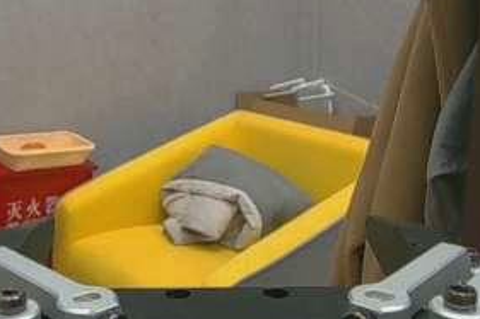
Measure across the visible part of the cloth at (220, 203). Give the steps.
Physical size ≈ 35.6 cm
Edge pixels: (169, 238), (270, 170)
Apparent size = √((270 − 169)² + (238 − 170)²) = 122 px
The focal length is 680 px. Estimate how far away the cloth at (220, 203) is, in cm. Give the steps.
Distance from the camera = focal length × physical size / apparent size = 680 × 35.6 / 122 = 198.4 cm
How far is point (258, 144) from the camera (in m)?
2.217
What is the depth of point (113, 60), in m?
2.358
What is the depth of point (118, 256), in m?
1.834
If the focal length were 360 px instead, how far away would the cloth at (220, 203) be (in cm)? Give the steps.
Distance from the camera = focal length × physical size / apparent size = 360 × 35.6 / 122 = 105.0 cm
